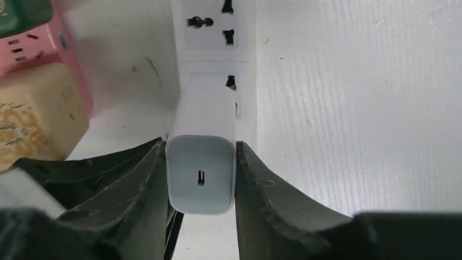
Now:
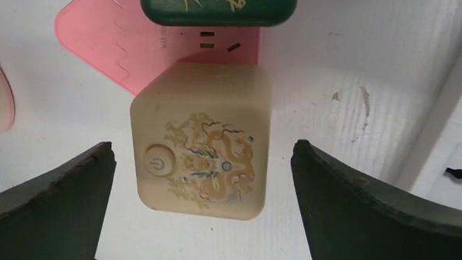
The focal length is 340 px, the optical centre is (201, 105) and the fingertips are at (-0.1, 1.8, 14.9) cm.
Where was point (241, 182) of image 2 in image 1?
[39, 139]
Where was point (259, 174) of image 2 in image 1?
[49, 130]
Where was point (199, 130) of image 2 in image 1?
out of view
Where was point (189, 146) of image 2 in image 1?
out of view
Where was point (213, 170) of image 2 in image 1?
[18, 137]
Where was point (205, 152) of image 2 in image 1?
[7, 126]
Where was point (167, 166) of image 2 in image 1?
out of view
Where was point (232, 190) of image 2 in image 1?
[36, 147]
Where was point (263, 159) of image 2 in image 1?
[51, 120]
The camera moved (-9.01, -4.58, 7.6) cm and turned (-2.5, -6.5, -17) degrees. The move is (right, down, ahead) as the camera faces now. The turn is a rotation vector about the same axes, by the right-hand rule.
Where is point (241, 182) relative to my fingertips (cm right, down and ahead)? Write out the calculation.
In image 1: (39, 139)
Lens distortion: small
Without the rotation = (39, 139) rotated by (2.5, 6.5, 17) degrees = (83, 82)
Parallax in x = 83 - 241 = -158 px
Pixels from centre = 83 - 201 = -118 px
Depth = (focal length * move right - pixels from centre * move ahead) / parallax = (340 * (-9.01) - (-118) * 7.6) / (-158) = (-3063.4 - (-896.8)) / (-158) = -2166.6 / (-158) = 13.7 cm
Right of the camera = (x - centre x) * depth / focal length = (241 - 201) * 13.7 / 340 = 1.6 cm
Down from the camera = (y - centre y) * depth / focal length = (182 - 105) * 13.7 / 340 = 3.1 cm
Offset = (right, down, depth) - fingertips = (1.6, 3.1, 13.7) - (-0.1, 1.8, 14.9) = (1.7, 1.3, -1.2) cm
Would the fingertips close on that exact spot? yes
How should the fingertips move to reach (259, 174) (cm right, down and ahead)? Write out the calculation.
In image 1: (49, 130)
Lens distortion: small
Without the rotation = (49, 130) rotated by (2.5, 6.5, 17) degrees = (94, 77)
Parallax in x = 94 - 259 = -165 px
Pixels from centre = 94 - 201 = -107 px
Depth = (focal length * move right - pixels from centre * move ahead) / parallax = (340 * (-9.01) - (-107) * 7.6) / (-165) = (-3063.4 - (-813.2)) / (-165) = -2250.2 / (-165) = 13.6 cm
Right of the camera = (x - centre x) * depth / focal length = (259 - 201) * 13.6 / 340 = 2.3 cm
Down from the camera = (y - centre y) * depth / focal length = (174 - 105) * 13.6 / 340 = 2.8 cm
Offset = (right, down, depth) - fingertips = (2.3, 2.8, 13.6) - (-0.1, 1.8, 14.9) = (2.4, 1.0, -1.3) cm
Would the fingertips close on that exact spot? maybe
